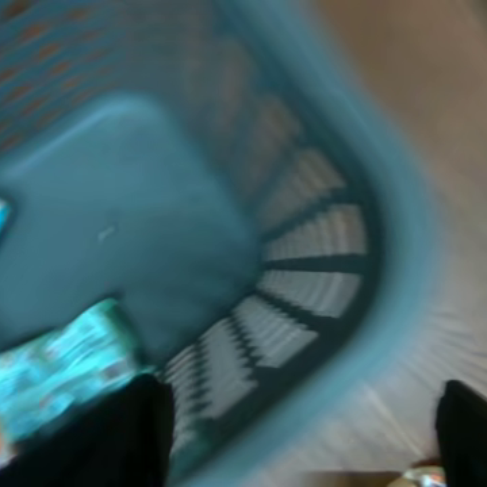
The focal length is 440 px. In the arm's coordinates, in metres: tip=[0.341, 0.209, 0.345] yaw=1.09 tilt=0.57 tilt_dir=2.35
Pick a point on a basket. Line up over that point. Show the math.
Basket: pixel (398, 203)
Where the gripper would land: (231, 311)
Offset right in the image: about 0.054 m
Offset up in the image: about 0.058 m
Image right, in the arm's axes = (cos(yaw), sin(yaw)) = (cos(1.09), sin(1.09)) = (0.462, 0.887)
Image up, in the arm's axes = (-sin(yaw), cos(yaw)) = (-0.887, 0.462)
Move = offset right * image right + offset up * image up = 0.054 * (0.462, 0.887) + 0.058 * (-0.887, 0.462) = (-0.026, 0.075) m
Target = tip + move = (0.341, 0.209) + (-0.026, 0.075) = (0.315, 0.284) m
Length of the move = sqrt((-0.026)^2 + 0.075^2) = 0.079 m
Lined up to begin with (within 0.02 m)? 0.079 >= 0.02, so no
